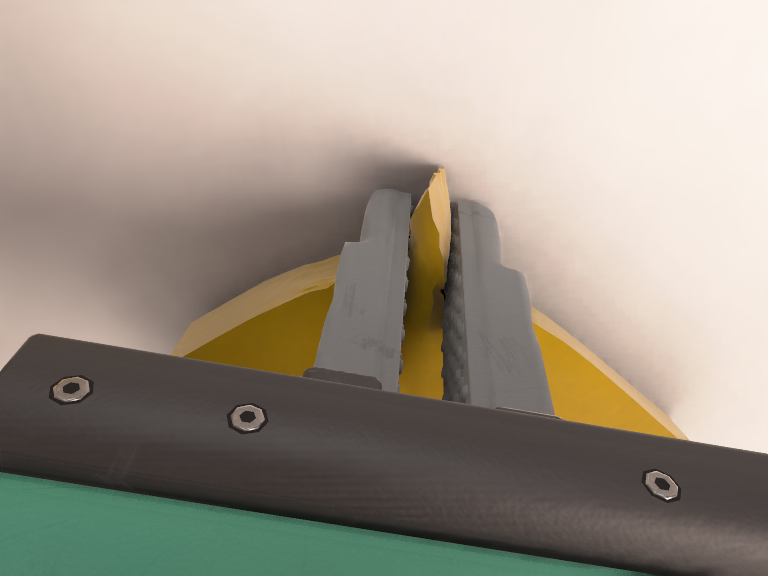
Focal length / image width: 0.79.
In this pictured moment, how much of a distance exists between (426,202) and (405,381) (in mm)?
46

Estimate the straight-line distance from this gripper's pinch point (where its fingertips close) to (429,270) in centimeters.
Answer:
3.0

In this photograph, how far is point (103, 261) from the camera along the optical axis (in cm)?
17.8

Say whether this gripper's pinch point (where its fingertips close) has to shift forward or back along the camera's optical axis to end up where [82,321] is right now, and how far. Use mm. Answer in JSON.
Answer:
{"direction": "forward", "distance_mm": 29}

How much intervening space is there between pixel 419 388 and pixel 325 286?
1.35 inches

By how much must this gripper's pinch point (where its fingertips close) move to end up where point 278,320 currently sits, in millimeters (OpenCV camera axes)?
(-37, 24, -15)

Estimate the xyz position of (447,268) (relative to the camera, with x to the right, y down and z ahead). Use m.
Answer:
(0.016, -0.005, 0.149)

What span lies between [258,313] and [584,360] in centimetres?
8.2

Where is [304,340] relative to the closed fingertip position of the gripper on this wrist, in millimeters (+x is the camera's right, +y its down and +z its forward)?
(-31, 29, -13)

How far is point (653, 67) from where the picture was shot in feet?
0.445

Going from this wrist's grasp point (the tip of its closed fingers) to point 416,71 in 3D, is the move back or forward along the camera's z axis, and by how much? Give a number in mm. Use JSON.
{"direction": "back", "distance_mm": 24}

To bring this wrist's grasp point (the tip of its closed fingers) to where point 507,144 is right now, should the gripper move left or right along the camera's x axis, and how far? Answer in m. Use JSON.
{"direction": "right", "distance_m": 0.018}

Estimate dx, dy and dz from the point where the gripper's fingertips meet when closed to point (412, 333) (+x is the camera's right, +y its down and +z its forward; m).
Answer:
(-0.005, 0.026, -0.019)

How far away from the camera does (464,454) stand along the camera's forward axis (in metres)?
0.073

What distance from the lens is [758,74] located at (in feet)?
0.443

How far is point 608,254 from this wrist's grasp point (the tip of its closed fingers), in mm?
49

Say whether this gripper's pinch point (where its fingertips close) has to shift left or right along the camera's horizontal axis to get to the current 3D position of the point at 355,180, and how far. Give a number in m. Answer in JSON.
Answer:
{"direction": "left", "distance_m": 0.019}

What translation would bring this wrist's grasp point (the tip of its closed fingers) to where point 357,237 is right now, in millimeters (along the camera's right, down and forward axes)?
(-19, 2, 3)

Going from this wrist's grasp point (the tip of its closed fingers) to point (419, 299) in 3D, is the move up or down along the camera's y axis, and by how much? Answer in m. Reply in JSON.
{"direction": "down", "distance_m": 0.018}

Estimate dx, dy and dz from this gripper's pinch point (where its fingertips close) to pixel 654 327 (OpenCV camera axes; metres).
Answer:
(0.067, 0.027, 0.013)
